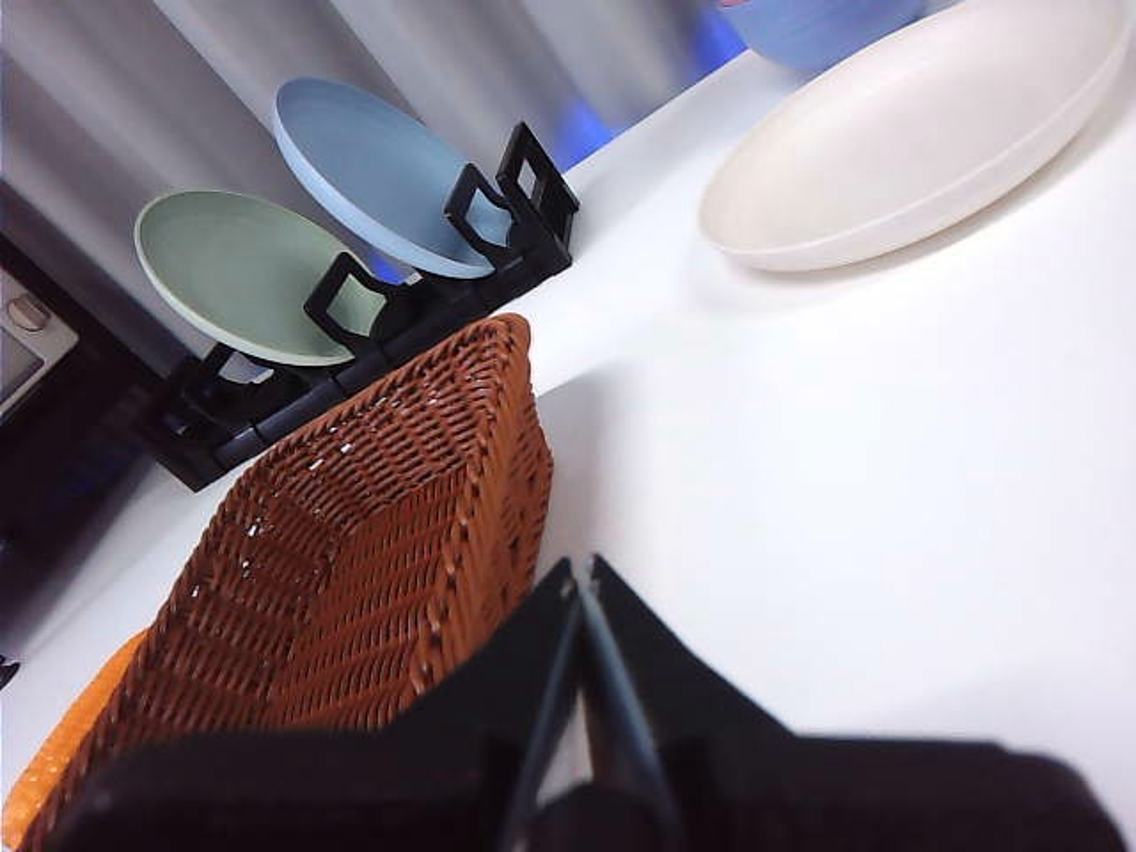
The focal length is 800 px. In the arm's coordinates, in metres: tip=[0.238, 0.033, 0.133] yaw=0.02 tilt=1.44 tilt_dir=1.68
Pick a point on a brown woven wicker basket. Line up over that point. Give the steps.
Brown woven wicker basket: pixel (355, 552)
Going straight down, the gripper lands: below the image
Gap right in the image ≈ -0.196 m
Gap up in the image ≈ 0.234 m
Image right, in the arm's axes = (cos(yaw), sin(yaw)) = (cos(0.02), sin(0.02)) = (1.000, 0.020)
Image up, in the arm's axes = (-sin(yaw), cos(yaw)) = (-0.020, 1.000)
Move = gap right × image right + gap up × image up = -0.196 × (1.000, 0.020) + 0.234 × (-0.020, 1.000) = (-0.201, 0.230) m
Target = tip + move = (0.238, 0.033) + (-0.201, 0.230) = (0.037, 0.263) m
Length of the move = √((-0.201)² + 0.230²) = 0.305 m
Lined up already (within 0.02 m)? 0.305 ≥ 0.02, so no
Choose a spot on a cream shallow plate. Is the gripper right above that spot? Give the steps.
Cream shallow plate: pixel (907, 132)
Going straight down, the gripper lands: below the image
Gap right in the image ≈ 0.148 m
Gap up in the image ≈ 0.351 m
Image right, in the arm's axes = (cos(yaw), sin(yaw)) = (cos(0.02), sin(0.02)) = (1.000, 0.020)
Image up, in the arm's axes = (-sin(yaw), cos(yaw)) = (-0.020, 1.000)
Move = gap right × image right + gap up × image up = 0.148 × (1.000, 0.020) + 0.351 × (-0.020, 1.000) = (0.141, 0.354) m
Target = tip + move = (0.238, 0.033) + (0.141, 0.354) = (0.379, 0.387) m
Length of the move = √(0.141² + 0.354²) = 0.381 m
Lined up (within 0.02 m)? 0.381 ≥ 0.02, so no
